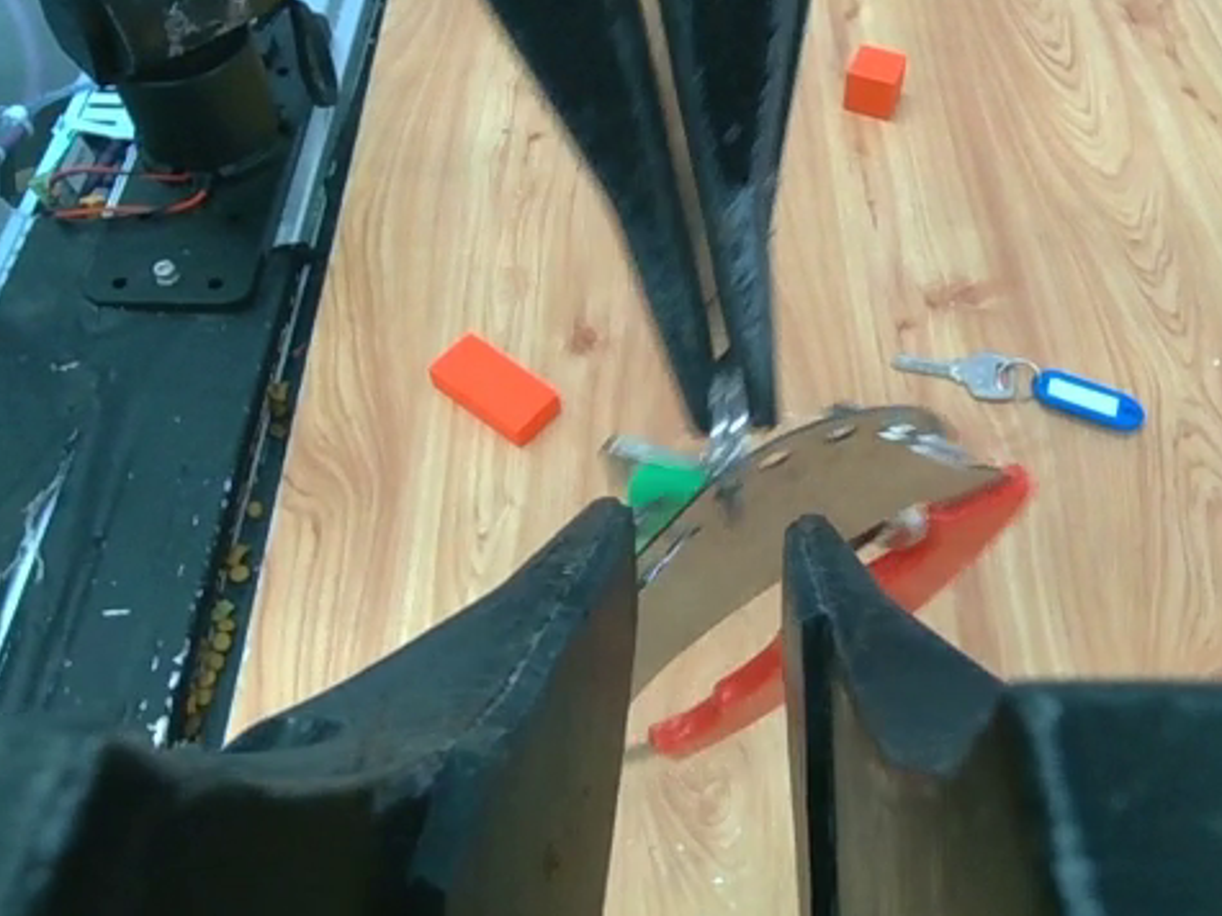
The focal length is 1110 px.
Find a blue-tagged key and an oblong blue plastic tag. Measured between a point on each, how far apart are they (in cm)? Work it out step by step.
Blue-tagged key: at (984, 371), depth ≈ 48.0 cm
Oblong blue plastic tag: at (1068, 392), depth ≈ 46.7 cm
Offset in the image plane ≈ 3.5 cm
Depth offset = 48.0 − 46.7 = 1.3 cm
Distance = √(offset in the image plane² + depth offset²) = √(3.5² + 1.3²) = 3.7 cm
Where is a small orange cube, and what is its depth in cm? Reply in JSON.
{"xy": [878, 68], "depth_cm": 56.3}
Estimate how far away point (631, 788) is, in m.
0.372
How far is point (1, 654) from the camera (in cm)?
38.2
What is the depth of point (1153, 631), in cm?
41.5
